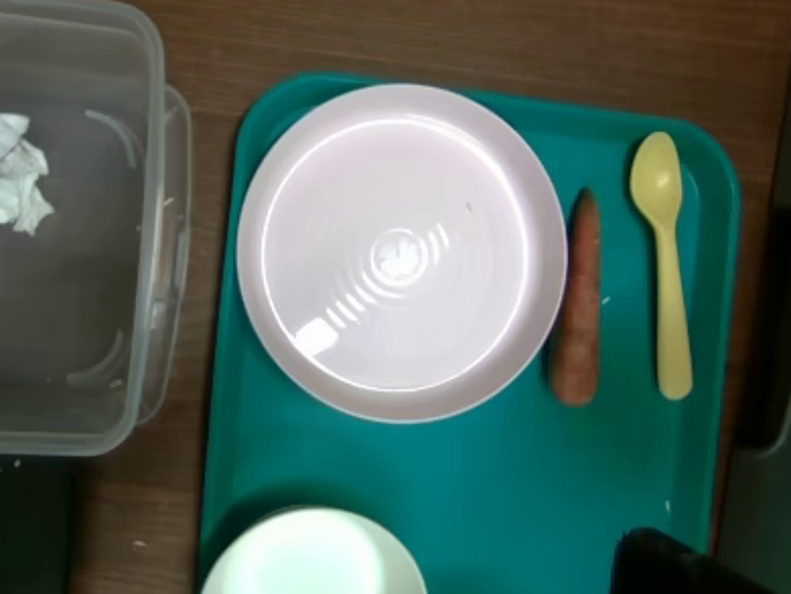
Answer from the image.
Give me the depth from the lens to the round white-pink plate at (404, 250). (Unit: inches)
14.9
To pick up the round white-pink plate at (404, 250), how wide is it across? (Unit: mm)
187
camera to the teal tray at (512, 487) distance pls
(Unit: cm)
39.5
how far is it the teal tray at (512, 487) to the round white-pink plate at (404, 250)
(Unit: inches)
6.2
